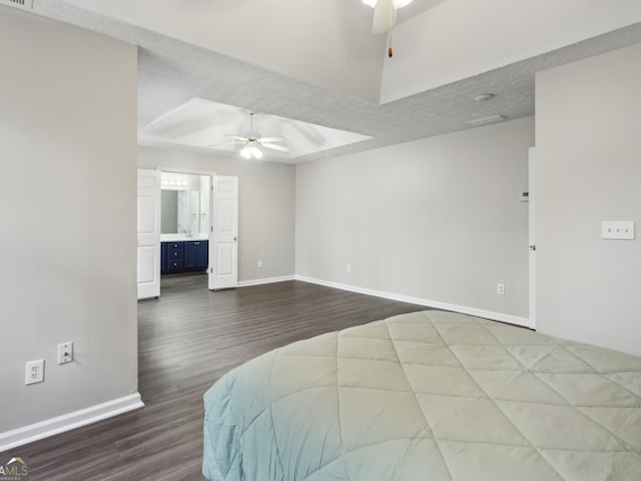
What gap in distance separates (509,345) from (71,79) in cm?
281

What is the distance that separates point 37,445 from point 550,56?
4097 millimetres

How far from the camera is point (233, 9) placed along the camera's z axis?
7.55ft

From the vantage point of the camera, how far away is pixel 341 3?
8.98ft

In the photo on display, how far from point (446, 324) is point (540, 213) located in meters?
1.60

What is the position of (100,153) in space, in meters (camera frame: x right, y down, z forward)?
(-1.41, -0.56, 2.14)

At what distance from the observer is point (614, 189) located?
2.38m

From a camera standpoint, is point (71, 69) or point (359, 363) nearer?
point (359, 363)

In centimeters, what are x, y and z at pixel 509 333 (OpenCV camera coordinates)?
(93, 46, 166)

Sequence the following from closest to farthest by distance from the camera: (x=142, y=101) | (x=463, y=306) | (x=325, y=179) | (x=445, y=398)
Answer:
(x=445, y=398) → (x=142, y=101) → (x=463, y=306) → (x=325, y=179)

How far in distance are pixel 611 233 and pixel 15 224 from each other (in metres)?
3.79

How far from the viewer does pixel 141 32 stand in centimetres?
209

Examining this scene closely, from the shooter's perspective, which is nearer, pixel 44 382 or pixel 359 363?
pixel 359 363

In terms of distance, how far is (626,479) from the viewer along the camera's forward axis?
71 centimetres

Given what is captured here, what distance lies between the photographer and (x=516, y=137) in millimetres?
4002

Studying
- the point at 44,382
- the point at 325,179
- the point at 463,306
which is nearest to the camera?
the point at 44,382

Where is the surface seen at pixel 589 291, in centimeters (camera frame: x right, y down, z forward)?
(199, 37, 250)

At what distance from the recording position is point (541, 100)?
2685 mm

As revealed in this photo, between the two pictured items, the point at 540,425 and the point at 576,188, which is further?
the point at 576,188

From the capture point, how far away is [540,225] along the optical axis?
2734mm

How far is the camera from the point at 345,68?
300 cm

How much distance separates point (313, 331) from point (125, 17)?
316cm

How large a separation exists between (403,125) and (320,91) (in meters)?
1.55
